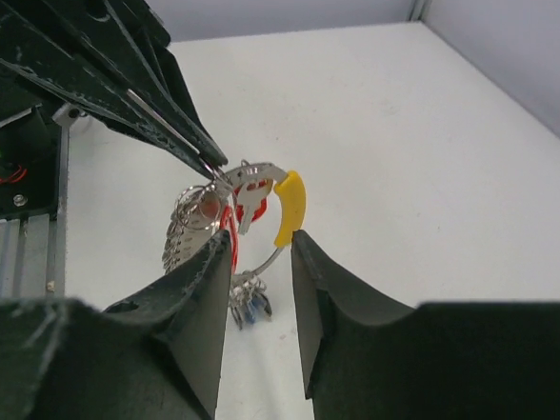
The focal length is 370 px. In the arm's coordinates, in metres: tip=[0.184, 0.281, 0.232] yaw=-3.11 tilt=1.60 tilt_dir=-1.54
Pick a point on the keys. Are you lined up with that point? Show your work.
Keys: at (248, 180)
Where the gripper would land if lowered vertically: (248, 382)
Gap right in the picture ≈ -0.006 m
Gap up in the picture ≈ 0.048 m
Picture right, in the arm's axes = (cos(yaw), sin(yaw)) = (cos(-3.11), sin(-3.11)) = (-1.000, -0.032)
Picture up, in the arm's axes = (-sin(yaw), cos(yaw)) = (0.032, -1.000)
Move = gap right × picture right + gap up × picture up = -0.006 × (-1.000, -0.032) + 0.048 × (0.032, -1.000) = (0.008, -0.048) m
Goal = tip + move = (0.184, 0.281) + (0.008, -0.048) = (0.192, 0.233) m
Distance to move = √(0.008² + (-0.048)²) = 0.049 m
Lined up (within 0.02 m)? 0.049 ≥ 0.02, so no
